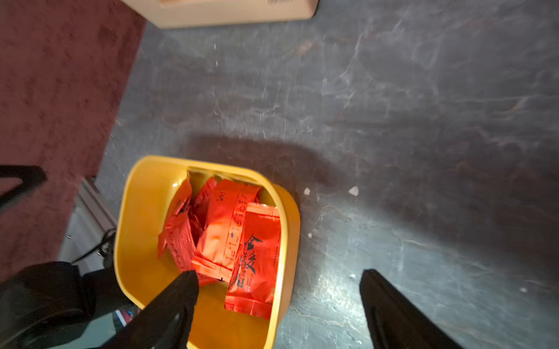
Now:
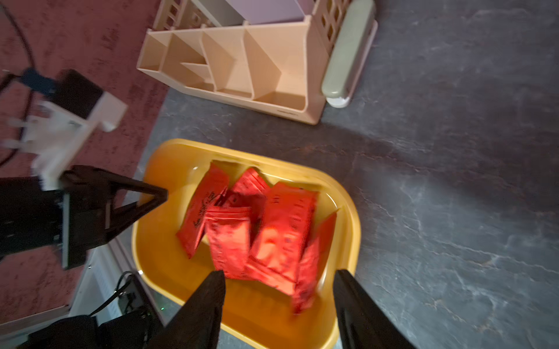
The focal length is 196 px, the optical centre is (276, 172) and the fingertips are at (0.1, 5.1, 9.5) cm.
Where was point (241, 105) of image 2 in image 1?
[227, 21]
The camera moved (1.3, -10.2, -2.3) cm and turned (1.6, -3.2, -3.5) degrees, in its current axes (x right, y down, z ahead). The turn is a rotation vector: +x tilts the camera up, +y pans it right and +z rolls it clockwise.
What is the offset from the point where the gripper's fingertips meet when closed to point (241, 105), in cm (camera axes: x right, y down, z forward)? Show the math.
Same point in image 1: (227, 21)
Lens distortion: small
With the camera's turn undone = (227, 21) rotated by (-1.6, 3.2, 3.5) degrees = (248, 29)
Shift in y = 29 - 105 = -76 px
Pixels from centre = 29 - 172 = -143 px
Depth = (focal length · move down - pixels from centre · move ahead) / shift = (196 · (-10.2) - (-143) · (-2.3)) / (-76) = (-1999.2 - 328.9) / (-76) = -2328.1 / (-76) = 30.6 cm
Right of the camera ≈ -5.4 cm
Down from the camera ≈ -9.8 cm
Offset = (right, down, depth) - fingertips = (-5.4, -9.8, 30.6) - (0.1, 5.1, 9.5) = (-5.5, -14.9, 21.1) cm
Is that point where the fingertips would close? no
